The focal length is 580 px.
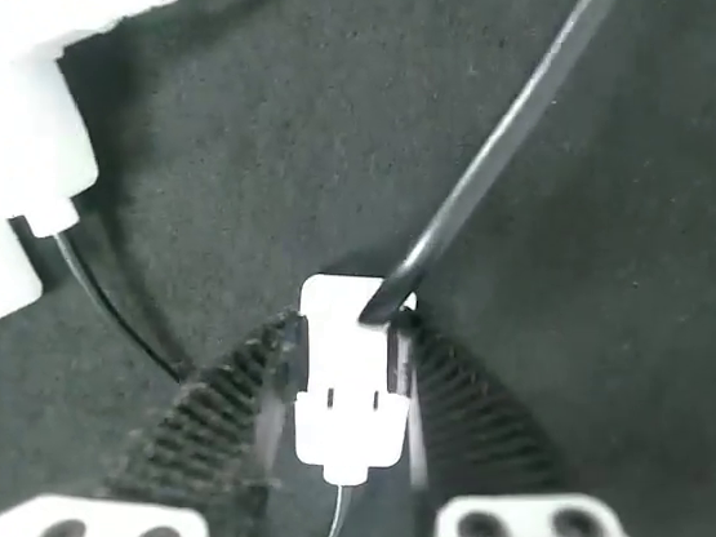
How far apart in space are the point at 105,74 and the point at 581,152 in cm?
12.8

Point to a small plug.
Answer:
(350,402)

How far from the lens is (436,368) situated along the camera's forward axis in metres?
0.112

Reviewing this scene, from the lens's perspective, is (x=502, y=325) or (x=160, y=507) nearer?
(x=160, y=507)

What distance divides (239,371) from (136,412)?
86 millimetres

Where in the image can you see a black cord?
(507, 143)

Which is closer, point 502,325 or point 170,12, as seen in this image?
point 170,12

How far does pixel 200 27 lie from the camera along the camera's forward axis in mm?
148

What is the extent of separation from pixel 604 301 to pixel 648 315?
0.047ft

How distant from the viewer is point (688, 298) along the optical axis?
0.568 ft

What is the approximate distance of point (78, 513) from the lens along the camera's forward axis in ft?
0.247

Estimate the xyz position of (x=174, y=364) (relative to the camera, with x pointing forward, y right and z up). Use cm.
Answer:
(17.4, -5.4, -2.8)

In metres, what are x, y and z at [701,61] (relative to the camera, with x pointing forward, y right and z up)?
(0.154, 0.091, 0.055)

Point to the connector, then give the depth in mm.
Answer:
[10, 143], 130 mm

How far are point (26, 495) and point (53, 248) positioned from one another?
0.081m

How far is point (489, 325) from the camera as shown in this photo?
17.4 centimetres

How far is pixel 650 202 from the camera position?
16.5 centimetres

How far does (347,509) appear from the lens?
0.621 ft

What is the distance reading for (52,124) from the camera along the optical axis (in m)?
0.133

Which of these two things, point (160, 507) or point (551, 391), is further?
point (551, 391)
